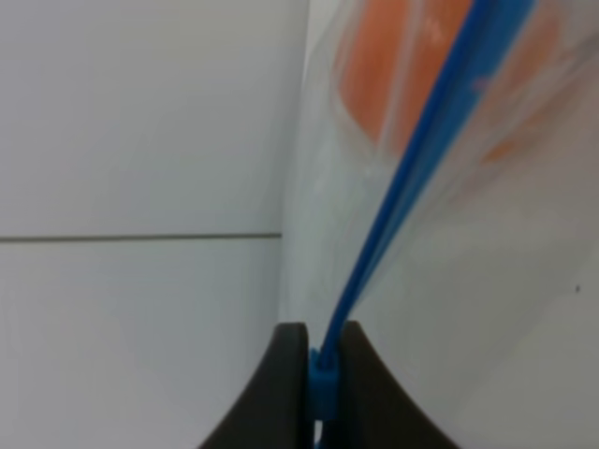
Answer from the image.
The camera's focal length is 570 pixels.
### How far back is the surface at (x=63, y=24) relative to the surface at (x=470, y=345), as seen by the camera? Report lengths in mm.
103

### i need the depth for the surface at (x=31, y=145)
Report lengths in mm.
329

### Find the distance between the surface at (x=151, y=224) and the camera. Report lengths in mm.
345

